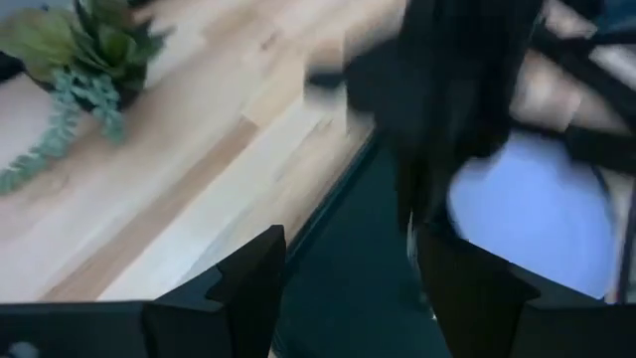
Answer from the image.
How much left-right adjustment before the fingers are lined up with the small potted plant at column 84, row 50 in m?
Left by 0.212 meters
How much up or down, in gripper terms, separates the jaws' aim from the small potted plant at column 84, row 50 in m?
Up by 0.069 meters
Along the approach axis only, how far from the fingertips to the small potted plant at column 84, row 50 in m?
0.196 meters
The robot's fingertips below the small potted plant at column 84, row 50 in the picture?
Yes
